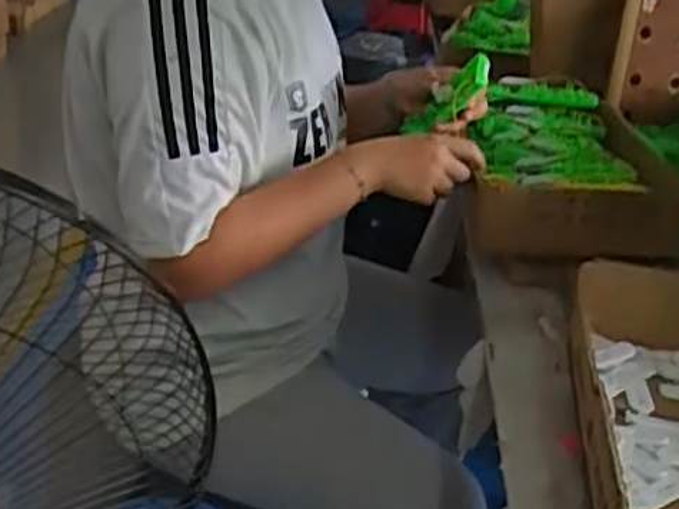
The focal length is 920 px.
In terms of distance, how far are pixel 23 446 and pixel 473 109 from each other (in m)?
0.698

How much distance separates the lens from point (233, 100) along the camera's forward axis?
83.3 cm

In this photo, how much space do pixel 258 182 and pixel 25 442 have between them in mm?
521

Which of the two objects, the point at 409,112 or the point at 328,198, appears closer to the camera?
the point at 328,198

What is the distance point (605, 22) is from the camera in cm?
143.9

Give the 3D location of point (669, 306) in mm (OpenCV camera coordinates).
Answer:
(289, 46, 802)

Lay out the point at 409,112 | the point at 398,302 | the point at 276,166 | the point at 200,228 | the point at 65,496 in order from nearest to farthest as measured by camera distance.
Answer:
the point at 65,496 → the point at 200,228 → the point at 276,166 → the point at 409,112 → the point at 398,302

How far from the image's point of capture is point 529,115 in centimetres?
122.5

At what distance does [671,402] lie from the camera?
2.367 feet

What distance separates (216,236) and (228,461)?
0.236 metres

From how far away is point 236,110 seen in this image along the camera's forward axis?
32.90 inches

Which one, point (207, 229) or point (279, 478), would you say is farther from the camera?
point (279, 478)

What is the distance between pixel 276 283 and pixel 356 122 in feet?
1.001

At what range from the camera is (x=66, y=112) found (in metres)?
0.884

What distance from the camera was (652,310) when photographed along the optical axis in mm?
804

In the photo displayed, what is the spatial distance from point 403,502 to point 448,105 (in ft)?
1.387

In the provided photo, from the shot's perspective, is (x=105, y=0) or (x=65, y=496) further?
(x=105, y=0)

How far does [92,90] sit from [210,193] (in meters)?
0.142

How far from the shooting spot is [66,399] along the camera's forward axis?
0.425m

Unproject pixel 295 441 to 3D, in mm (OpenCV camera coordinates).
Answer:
(-45, 189, 928)

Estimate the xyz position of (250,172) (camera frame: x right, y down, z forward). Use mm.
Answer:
(-85, -79, 897)

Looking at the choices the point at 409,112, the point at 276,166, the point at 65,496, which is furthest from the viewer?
the point at 409,112

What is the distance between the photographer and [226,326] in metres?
0.962
